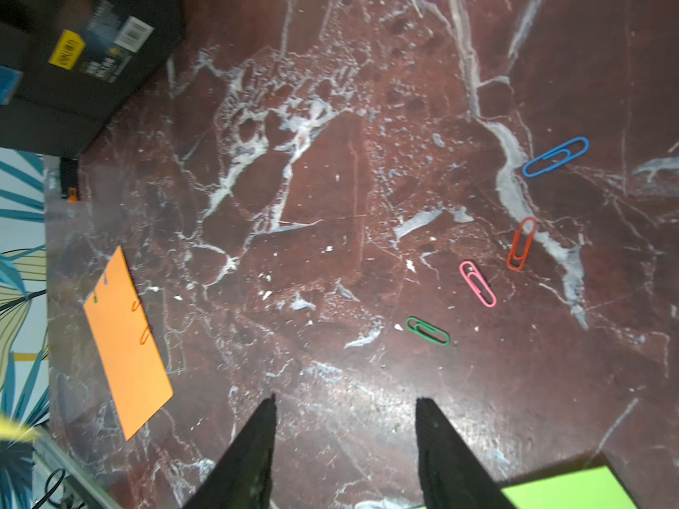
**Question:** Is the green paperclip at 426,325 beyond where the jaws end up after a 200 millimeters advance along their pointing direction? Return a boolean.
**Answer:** false

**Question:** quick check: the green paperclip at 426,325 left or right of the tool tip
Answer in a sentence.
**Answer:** The green paperclip at 426,325 is positioned to the gripper's right.

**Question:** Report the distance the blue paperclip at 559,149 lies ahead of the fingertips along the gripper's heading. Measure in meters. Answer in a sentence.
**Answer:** Along the gripper's pointing direction, the blue paperclip at 559,149 lies ahead of the fingertips by 0.094 meters.

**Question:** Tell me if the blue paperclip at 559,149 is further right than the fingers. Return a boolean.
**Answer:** true

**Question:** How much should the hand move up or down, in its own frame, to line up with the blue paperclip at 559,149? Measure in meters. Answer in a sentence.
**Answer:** The up/down move of the end effector in its own frame that lines it up with the blue paperclip at 559,149 is 0.065 meters up.

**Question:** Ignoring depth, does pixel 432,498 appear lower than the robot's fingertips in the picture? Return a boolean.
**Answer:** True.

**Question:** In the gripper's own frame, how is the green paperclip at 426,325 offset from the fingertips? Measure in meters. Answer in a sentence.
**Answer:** In the gripper frame, the offset from the fingertips to the green paperclip at 426,325 is 0.052 meters to the right, 0.035 meters down and 0.083 meters forward.

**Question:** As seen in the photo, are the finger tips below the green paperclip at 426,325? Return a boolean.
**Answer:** True.

